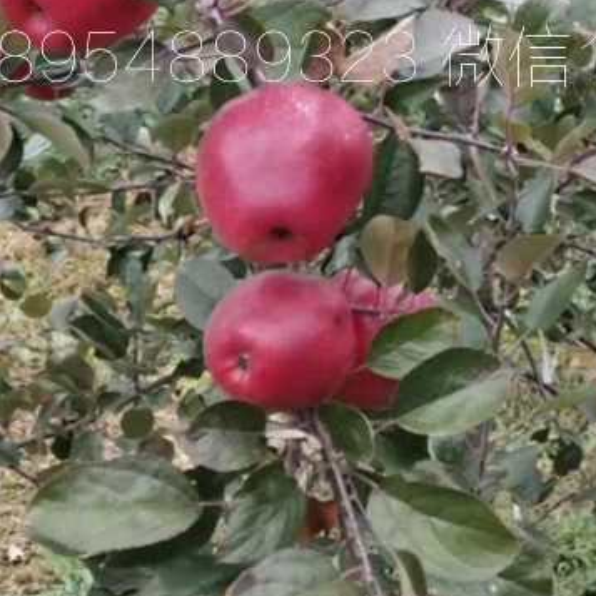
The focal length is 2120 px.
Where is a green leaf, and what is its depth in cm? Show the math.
Position in the image: (112, 506)
Opposite edges: (30, 515), (197, 498)
Span in pixels = sqrt((197 - 30)^2 + (515 - 498)^2) = 168 px
Real span ≈ 7.4 cm
Depth = focal length * real span / span in pixels = 2120 * 7.4 / 168 = 93.4 cm
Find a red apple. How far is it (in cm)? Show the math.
Position in the image: (282, 171)
Opposite edges: (229, 247), (336, 95)
Span in pixels = sqrt((336 - 229)^2 + (247 - 95)^2) = 186 px
Real span ≈ 8.1 cm
Depth = focal length * real span / span in pixels = 2120 * 8.1 / 186 = 92.3 cm
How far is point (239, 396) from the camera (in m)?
0.970
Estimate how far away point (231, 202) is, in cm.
92.3
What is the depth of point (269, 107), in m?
0.923
